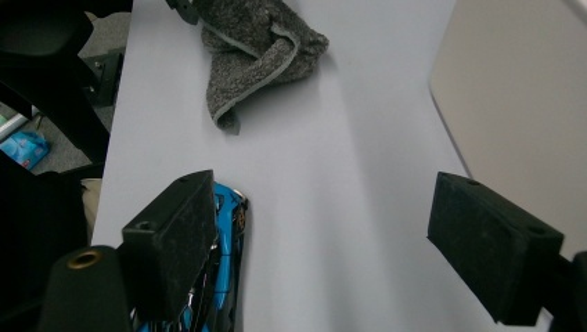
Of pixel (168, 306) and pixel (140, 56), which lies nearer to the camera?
pixel (168, 306)
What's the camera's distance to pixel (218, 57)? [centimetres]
31.2 cm
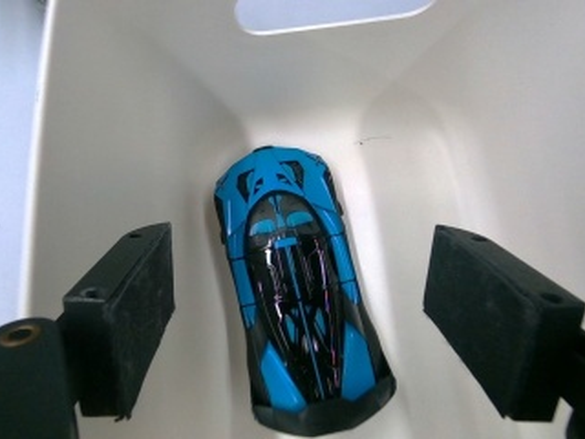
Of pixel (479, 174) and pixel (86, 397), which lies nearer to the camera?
pixel (86, 397)
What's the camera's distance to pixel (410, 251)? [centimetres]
23.5 cm
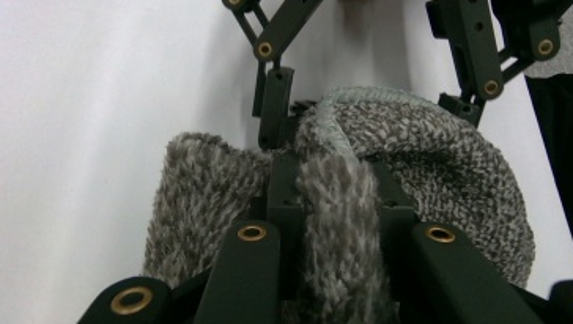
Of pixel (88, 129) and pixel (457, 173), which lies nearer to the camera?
pixel (457, 173)
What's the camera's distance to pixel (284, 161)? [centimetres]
9.2 cm
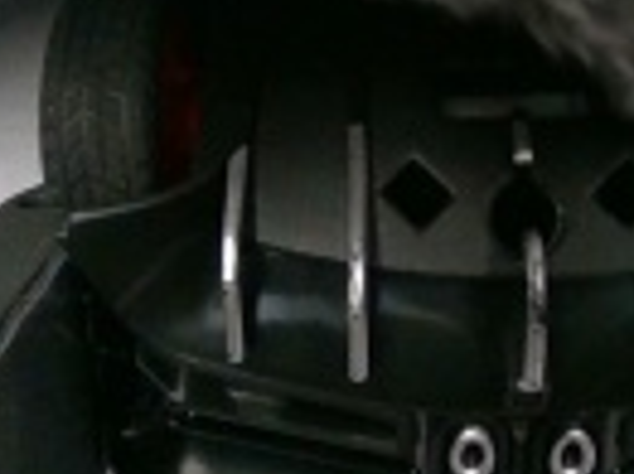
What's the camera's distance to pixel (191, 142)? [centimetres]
6.7 cm
